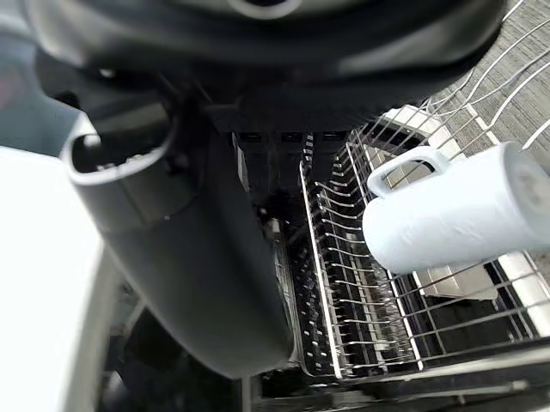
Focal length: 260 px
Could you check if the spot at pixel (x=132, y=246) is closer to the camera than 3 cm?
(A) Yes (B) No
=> (B) No
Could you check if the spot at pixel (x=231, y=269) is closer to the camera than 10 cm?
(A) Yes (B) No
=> (A) Yes
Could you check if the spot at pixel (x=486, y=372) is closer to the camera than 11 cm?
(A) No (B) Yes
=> (A) No
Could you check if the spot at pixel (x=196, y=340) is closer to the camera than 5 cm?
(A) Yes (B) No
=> (B) No
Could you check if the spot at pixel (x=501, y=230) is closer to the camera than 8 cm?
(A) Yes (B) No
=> (B) No
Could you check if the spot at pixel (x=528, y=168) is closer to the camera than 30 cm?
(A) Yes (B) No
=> (A) Yes
